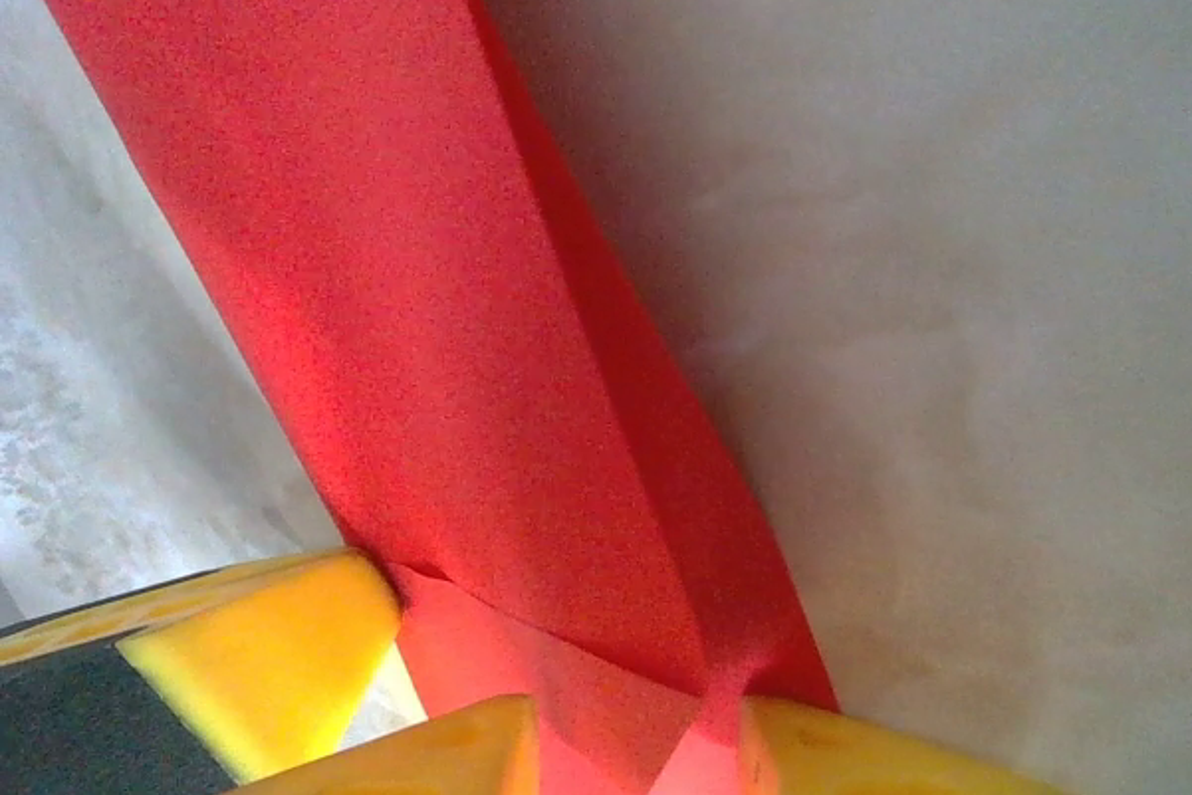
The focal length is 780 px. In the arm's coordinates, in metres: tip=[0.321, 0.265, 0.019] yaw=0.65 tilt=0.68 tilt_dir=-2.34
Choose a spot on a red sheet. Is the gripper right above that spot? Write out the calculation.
Red sheet: at (342, 147)
Where the gripper would land: (671, 700)
Offset right in the image ≈ -0.051 m
Offset up in the image ≈ 0.060 m
Image right, in the arm's axes = (cos(yaw), sin(yaw)) = (cos(0.65), sin(0.65)) = (0.796, 0.605)
Image up, in the arm's axes = (-sin(yaw), cos(yaw)) = (-0.605, 0.796)
Move = offset right * image right + offset up * image up = -0.051 * (0.796, 0.605) + 0.060 * (-0.605, 0.796) = (-0.077, 0.017) m
Goal = tip + move = (0.321, 0.265) + (-0.077, 0.017) = (0.244, 0.282) m
Length of the move = sqrt((-0.077)^2 + 0.017^2) = 0.079 m
Lined up (within 0.02 m)? 0.079 >= 0.02, so no
